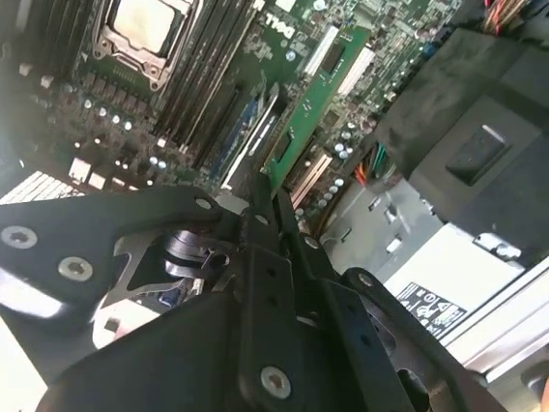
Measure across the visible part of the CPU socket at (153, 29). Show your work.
True size ≈ 7.6 cm
Edges: (100, 9), (186, 42)
Apparent size = √((186 − 100)² + (42 − 9)²) = 92 px
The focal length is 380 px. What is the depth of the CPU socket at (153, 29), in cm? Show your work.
Distance = focal length × true size / apparent size = 380 × 7.6 / 92 = 31.4 cm
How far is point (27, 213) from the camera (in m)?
0.080
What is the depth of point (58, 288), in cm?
6.9
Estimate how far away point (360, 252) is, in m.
0.311
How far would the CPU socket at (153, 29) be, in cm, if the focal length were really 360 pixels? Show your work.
Distance = focal length × true size / apparent size = 360 × 7.6 / 92 = 29.7 cm
